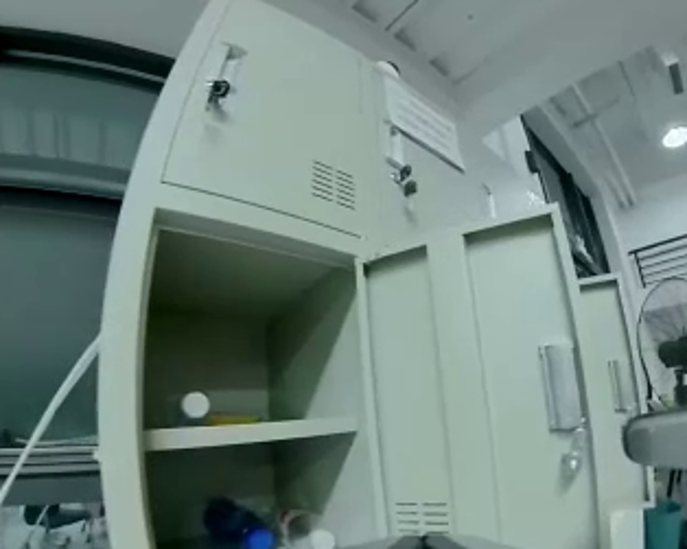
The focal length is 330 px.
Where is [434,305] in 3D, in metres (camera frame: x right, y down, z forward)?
(0.102, 0.032, 0.364)

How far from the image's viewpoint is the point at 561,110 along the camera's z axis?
3.94 m

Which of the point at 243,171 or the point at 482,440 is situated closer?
the point at 482,440

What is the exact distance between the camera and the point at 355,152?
52.2 cm

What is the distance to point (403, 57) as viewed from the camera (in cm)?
153.8

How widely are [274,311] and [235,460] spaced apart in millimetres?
317

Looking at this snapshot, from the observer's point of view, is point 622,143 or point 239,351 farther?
point 622,143

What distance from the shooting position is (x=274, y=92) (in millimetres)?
476

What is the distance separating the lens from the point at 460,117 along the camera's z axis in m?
1.66

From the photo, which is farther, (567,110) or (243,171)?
(567,110)

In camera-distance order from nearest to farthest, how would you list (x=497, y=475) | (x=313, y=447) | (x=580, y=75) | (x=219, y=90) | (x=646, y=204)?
(x=497, y=475) < (x=219, y=90) < (x=313, y=447) < (x=580, y=75) < (x=646, y=204)

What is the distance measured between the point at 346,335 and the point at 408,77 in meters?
1.48

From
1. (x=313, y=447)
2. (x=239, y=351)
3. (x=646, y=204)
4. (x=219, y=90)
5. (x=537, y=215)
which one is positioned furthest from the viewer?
(x=646, y=204)

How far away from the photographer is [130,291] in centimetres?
28.4

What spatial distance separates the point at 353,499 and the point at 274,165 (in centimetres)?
45.2

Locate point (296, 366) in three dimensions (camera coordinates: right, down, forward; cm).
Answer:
(-8.9, 16.4, 59.3)

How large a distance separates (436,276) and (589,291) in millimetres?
337

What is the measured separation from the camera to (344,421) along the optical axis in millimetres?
401

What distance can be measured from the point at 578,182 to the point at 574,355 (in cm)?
585.4

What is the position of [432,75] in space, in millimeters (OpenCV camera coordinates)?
(406, -1043, 1626)

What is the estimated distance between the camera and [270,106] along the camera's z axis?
461 mm

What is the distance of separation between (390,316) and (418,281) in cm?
5.7

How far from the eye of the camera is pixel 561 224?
0.32 m
